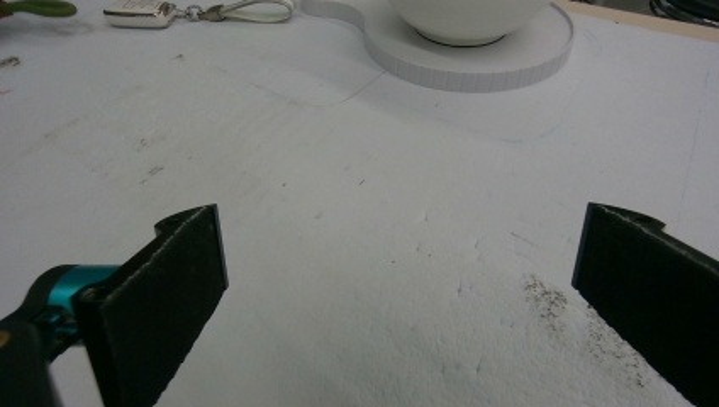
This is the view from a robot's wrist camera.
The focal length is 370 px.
camera range to point (540, 207): 18.8 cm
point (584, 382) depth (from camera): 13.4 cm
distance point (680, 195) to point (584, 382): 12.0 cm
camera depth of point (351, 31): 32.8 cm
farther object (point (207, 248) | point (141, 36)): point (141, 36)
camera-to-point (680, 195) distance: 18.7 cm
measured depth of point (655, 239): 7.0 cm
spatial distance point (207, 248) to point (351, 31): 29.6 cm
